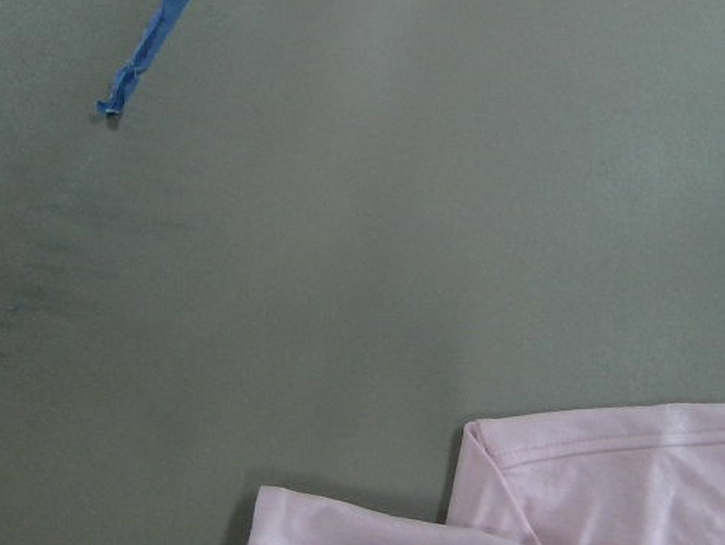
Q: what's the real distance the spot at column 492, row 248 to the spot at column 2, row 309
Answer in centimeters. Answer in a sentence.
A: Measured point to point, the spot at column 492, row 248 and the spot at column 2, row 309 are 17.5 cm apart.
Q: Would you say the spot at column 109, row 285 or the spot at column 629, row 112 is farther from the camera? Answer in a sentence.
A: Checking the spot at column 109, row 285 against the spot at column 629, row 112, the farther from the camera turns out to be the spot at column 629, row 112.
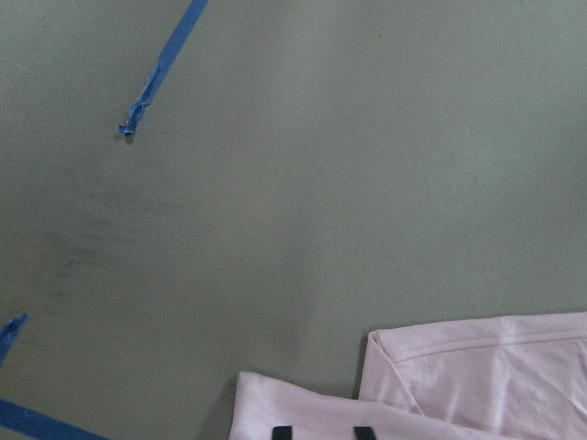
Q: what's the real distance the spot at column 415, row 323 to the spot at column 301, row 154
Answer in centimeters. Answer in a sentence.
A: Measured point to point, the spot at column 415, row 323 and the spot at column 301, row 154 are 11.6 cm apart.
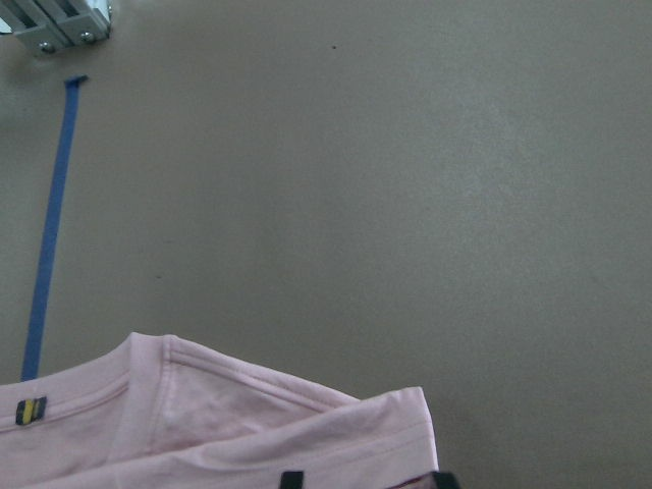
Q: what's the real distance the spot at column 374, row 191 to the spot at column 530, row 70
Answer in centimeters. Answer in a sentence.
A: Measured point to point, the spot at column 374, row 191 and the spot at column 530, row 70 are 11.5 cm apart.
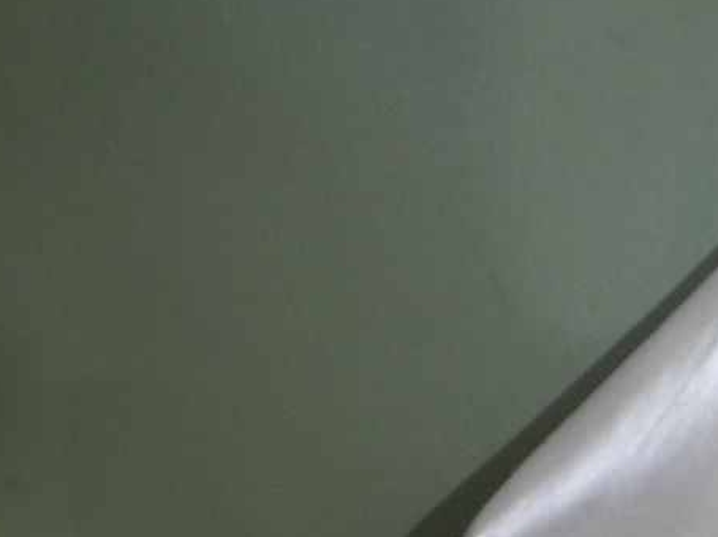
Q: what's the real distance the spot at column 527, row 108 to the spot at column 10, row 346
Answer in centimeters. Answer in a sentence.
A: Measured point to point, the spot at column 527, row 108 and the spot at column 10, row 346 are 12.8 cm apart.
